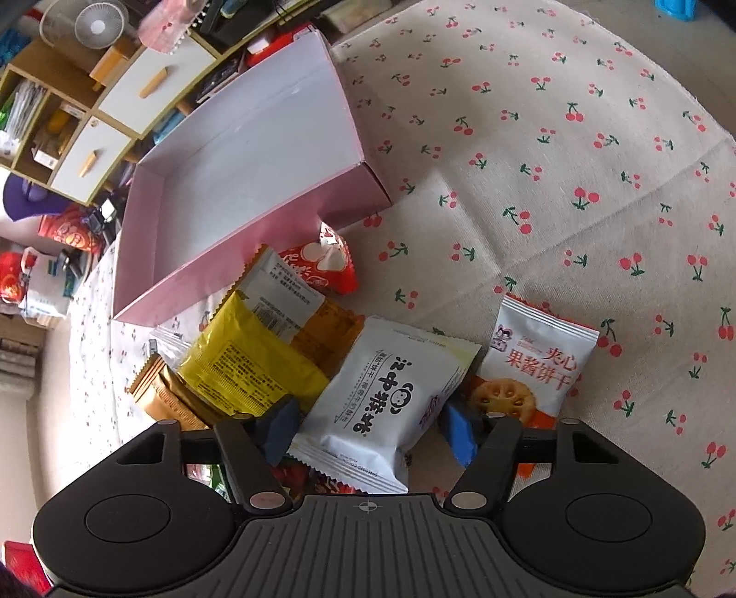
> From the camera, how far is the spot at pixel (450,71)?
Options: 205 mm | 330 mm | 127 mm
205 mm
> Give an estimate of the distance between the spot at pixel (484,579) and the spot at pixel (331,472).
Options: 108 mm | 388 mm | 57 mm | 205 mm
108 mm
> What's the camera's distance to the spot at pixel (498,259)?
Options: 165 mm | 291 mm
165 mm
